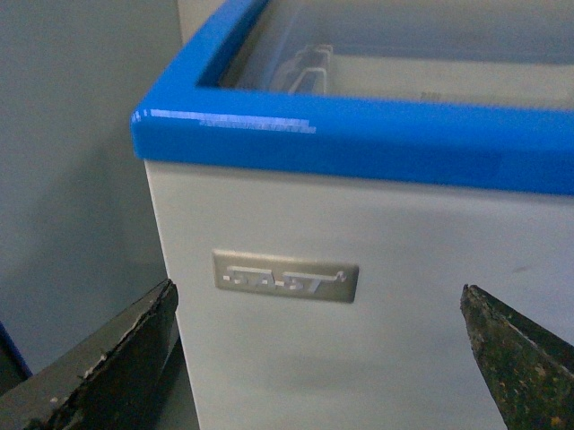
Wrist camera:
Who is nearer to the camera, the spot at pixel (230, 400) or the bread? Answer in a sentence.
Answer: I can't see the bread here.
Point to a metal nameplate, then give the depth in cm.
Answer: (284, 276), 19.6 cm
